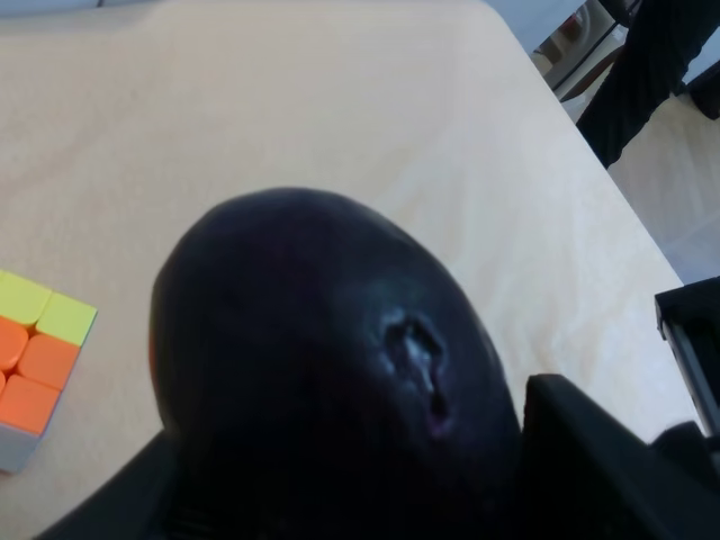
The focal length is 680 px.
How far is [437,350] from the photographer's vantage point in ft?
0.281

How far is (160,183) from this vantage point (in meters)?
0.387

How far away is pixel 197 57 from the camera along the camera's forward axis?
44.7 cm

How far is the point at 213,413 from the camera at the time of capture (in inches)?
3.24

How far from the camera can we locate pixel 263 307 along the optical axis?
0.083 metres

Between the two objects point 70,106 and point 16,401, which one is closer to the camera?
point 16,401

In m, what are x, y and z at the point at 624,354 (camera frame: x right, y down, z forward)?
(0.208, 0.067, 0.552)

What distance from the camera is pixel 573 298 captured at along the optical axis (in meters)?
0.548

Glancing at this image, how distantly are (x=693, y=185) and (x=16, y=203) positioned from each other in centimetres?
232.0

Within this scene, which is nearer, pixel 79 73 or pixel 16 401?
pixel 16 401

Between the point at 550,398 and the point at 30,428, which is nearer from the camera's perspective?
the point at 550,398

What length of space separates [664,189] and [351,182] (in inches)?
76.13

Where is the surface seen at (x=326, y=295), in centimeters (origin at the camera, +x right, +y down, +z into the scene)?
(-0.4, 0.3, 8.2)

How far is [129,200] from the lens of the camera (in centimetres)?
37.1

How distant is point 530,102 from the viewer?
2.153 feet

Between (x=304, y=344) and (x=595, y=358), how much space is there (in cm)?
48.8

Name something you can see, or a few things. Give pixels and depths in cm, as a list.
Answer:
- eggplant (327, 383): 8.0 cm

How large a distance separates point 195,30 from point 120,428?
271mm
